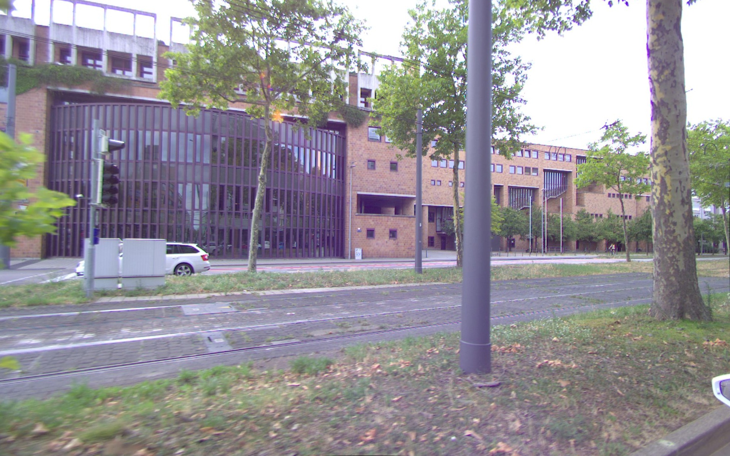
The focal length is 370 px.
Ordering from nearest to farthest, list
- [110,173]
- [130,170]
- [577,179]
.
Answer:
[110,173], [130,170], [577,179]

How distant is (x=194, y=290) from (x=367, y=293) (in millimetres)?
5013

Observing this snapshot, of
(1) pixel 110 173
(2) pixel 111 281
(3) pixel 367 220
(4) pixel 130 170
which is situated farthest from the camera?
(3) pixel 367 220

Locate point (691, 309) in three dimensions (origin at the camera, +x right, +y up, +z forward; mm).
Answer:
(4995, -1164, 5785)

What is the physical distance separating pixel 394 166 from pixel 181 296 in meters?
30.4

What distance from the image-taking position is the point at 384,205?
172 ft

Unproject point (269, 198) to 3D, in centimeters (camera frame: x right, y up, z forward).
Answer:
(-829, 258, 3165)

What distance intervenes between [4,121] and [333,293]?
887 cm

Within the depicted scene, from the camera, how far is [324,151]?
116 feet

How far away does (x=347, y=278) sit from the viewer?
13781 mm

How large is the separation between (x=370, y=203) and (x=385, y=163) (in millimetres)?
11987

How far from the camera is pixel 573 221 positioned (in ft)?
212

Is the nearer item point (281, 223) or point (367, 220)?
point (281, 223)

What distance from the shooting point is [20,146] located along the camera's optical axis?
2631 mm

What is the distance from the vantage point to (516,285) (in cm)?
1322

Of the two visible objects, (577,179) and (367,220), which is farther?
(367,220)

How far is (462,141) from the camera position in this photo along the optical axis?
4.00 m

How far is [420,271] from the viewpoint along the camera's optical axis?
52.8 ft

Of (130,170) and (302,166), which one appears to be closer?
(130,170)

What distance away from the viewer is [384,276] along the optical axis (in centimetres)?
1451

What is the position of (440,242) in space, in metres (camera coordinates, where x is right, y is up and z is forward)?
(13.93, -2.17, 71.73)

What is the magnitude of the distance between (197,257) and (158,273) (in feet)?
13.3

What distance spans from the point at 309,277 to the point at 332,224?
905 inches
